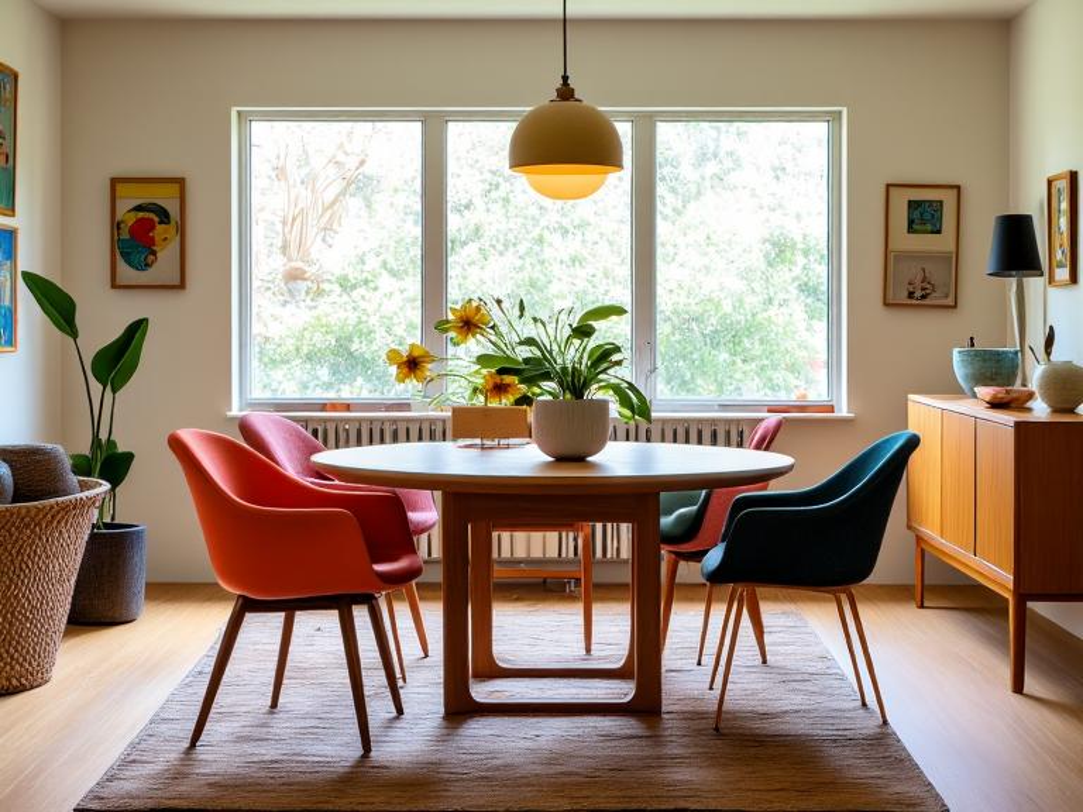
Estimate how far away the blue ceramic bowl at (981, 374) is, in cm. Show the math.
Opposite edges: (953, 372), (1018, 372)
Physical size ≈ 24.1 cm
Size in the image = 1018 − 953 = 65 px
Focal length ≈ 1230 px
Depth = focal length × physical size ÷ size in the image = 1230 × 24.1 ÷ 65 = 456.0 cm
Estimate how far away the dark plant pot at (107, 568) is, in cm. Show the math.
Opposite edges: (107, 522), (107, 626)
Physical size ≈ 39.0 cm
Size in the image = 626 − 522 = 104 px
Depth = focal length × physical size ÷ size in the image = 1230 × 39.0 ÷ 104 = 461.2 cm
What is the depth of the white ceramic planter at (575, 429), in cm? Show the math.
Opposite edges: (531, 429), (610, 429)
Physical size ≈ 22.2 cm
Size in the image = 610 − 531 = 79 px
Depth = focal length × physical size ÷ size in the image = 1230 × 22.2 ÷ 79 = 345.6 cm
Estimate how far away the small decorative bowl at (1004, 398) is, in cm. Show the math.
Opposite edges: (976, 396), (1034, 397)
Physical size ≈ 19.7 cm
Size in the image = √((1034 − 976)² + (397 − 396)²) = 58 px
Depth = focal length × physical size ÷ size in the image = 1230 × 19.7 ÷ 58 = 417.8 cm
